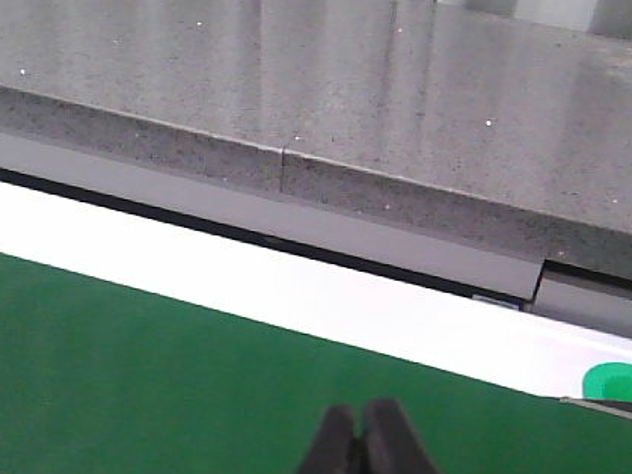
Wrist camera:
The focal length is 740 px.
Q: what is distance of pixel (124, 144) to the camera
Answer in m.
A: approximately 0.629 m
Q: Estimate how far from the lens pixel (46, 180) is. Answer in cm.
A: approximately 67.6 cm
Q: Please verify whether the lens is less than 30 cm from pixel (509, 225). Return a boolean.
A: false
